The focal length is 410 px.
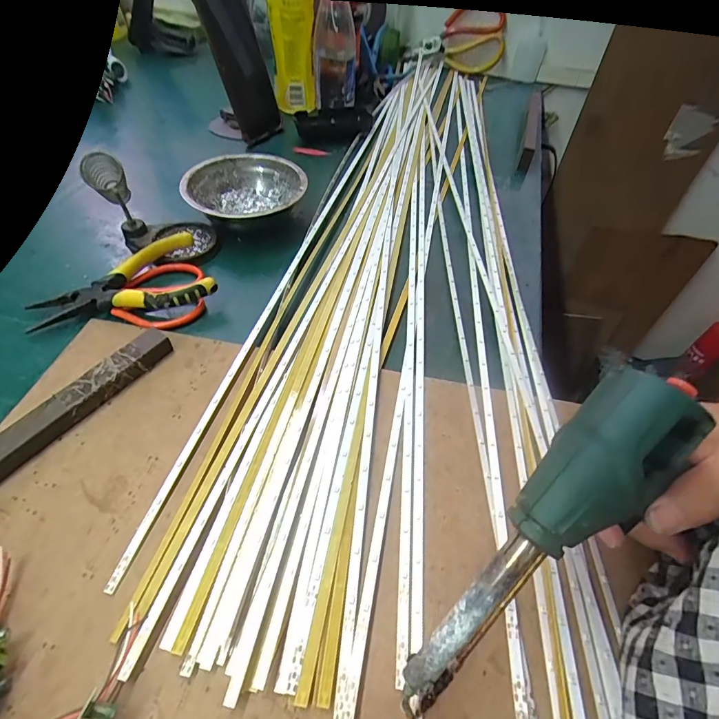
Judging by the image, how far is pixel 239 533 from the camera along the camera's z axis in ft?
0.791

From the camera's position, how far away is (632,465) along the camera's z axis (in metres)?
0.166

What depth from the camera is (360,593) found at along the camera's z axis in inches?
9.01

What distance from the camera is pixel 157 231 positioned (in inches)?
16.46

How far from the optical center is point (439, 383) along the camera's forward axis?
32.8 centimetres

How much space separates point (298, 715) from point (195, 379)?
0.721ft

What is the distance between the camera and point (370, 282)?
38.0 cm

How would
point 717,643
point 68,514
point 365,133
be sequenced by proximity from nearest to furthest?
1. point 717,643
2. point 68,514
3. point 365,133

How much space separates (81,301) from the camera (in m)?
0.353

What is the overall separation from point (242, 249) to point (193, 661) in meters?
0.343

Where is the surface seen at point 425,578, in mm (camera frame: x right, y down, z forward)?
(38, 126, 238)

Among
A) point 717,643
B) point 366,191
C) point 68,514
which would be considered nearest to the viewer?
point 717,643

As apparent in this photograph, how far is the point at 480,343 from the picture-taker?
13.92 inches

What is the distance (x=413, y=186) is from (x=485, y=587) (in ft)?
1.424

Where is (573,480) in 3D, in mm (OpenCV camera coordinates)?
(89, 50, 172)

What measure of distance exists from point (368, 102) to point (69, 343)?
1.671ft

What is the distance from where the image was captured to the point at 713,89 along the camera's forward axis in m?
0.587

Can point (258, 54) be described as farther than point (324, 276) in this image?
Yes

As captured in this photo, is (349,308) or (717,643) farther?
(349,308)

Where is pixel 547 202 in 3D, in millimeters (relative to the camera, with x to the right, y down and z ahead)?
(363, -304, 798)

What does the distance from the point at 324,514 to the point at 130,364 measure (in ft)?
0.597

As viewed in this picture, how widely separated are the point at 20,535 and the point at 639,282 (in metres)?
1.026

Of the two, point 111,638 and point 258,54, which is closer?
point 111,638
